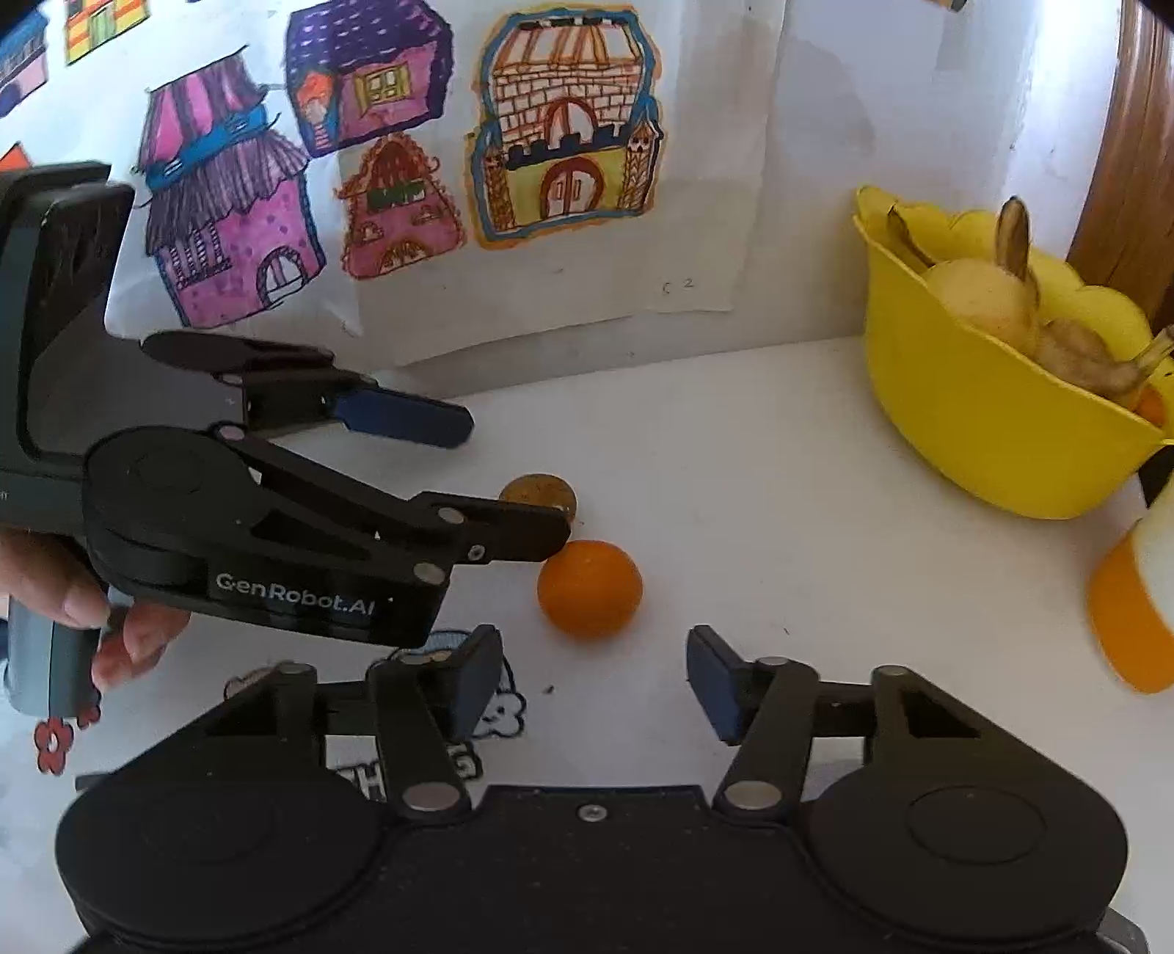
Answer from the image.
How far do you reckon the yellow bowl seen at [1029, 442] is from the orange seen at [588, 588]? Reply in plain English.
Around 18.3cm.
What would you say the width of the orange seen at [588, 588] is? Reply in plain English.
Just about 3.2cm.
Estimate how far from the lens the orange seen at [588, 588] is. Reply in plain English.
About 16.9cm from the camera.
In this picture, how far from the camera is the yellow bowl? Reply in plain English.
Maybe 16.8cm.
